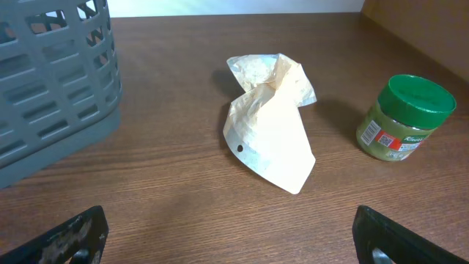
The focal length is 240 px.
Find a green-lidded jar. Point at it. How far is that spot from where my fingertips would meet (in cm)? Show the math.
Where the fingertips would meet: at (231, 218), depth ≈ 9.5 cm
Green-lidded jar: at (412, 108), depth ≈ 23.8 cm
Ahead = object depth - fingertip depth = 23.8 - 9.5 = 14.3 cm
Right of the fingertips ≈ 18.3 cm
Down from the fingertips ≈ -5.7 cm
Distance = √(ahead² + right² + down²) = √(14.3² + 18.3² + (-5.7)²) = 23.9 cm
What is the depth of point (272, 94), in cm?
25.1
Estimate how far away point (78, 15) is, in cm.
18.4
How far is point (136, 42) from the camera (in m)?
0.456
